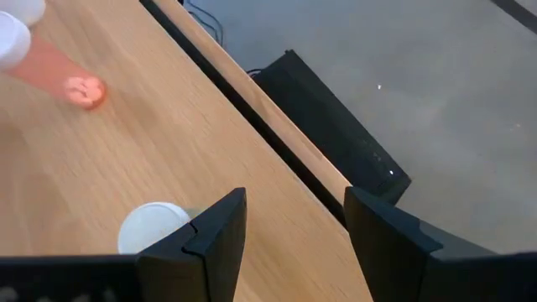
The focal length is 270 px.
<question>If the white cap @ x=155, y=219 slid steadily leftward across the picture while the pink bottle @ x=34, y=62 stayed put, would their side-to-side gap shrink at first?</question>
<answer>yes</answer>
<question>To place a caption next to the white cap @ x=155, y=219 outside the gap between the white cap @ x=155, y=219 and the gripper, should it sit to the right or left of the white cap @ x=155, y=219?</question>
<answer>left</answer>
